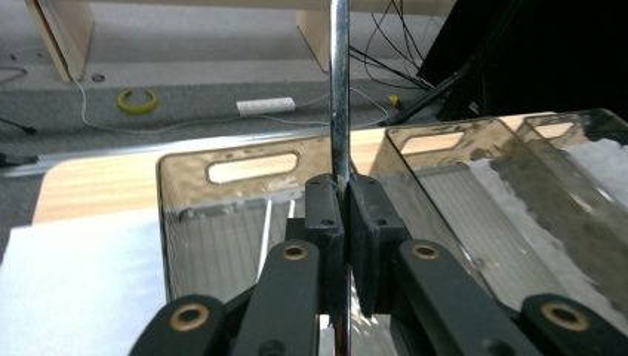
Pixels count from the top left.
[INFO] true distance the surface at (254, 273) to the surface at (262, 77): 1.47 m
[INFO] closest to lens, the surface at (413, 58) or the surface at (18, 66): the surface at (18, 66)
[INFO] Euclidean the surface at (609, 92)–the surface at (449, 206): 1.09 m
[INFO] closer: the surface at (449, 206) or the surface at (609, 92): the surface at (449, 206)
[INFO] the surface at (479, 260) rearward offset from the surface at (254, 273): 0.05 m
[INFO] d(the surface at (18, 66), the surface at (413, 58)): 1.99 m
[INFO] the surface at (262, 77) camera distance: 1.61 m
